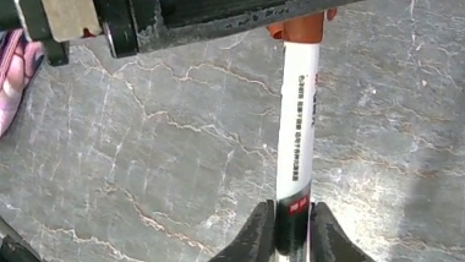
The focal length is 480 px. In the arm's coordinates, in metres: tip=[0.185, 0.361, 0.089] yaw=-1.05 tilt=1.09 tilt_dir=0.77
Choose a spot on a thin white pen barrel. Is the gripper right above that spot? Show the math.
Thin white pen barrel: at (300, 77)
Going straight down, the gripper lands at: (362, 223)
Gap right in the picture ≈ 0.014 m, after correcting for the viewing angle (in raw pixels, the point is left of the landing spot)
Gap up in the picture ≈ 0.035 m
Picture right, in the arm's axes = (cos(yaw), sin(yaw)) = (cos(-1.05), sin(-1.05)) = (0.498, -0.867)
Picture up, in the arm's axes = (-sin(yaw), cos(yaw)) = (0.867, 0.498)
Move = gap right × picture right + gap up × picture up = 0.014 × (0.498, -0.867) + 0.035 × (0.867, 0.498) = (0.037, 0.005) m
Goal = tip + move = (0.185, 0.361) + (0.037, 0.005) = (0.222, 0.366) m
Length of the move = √(0.037² + 0.005²) = 0.037 m
Lined up (within 0.02 m)? 0.037 ≥ 0.02, so no
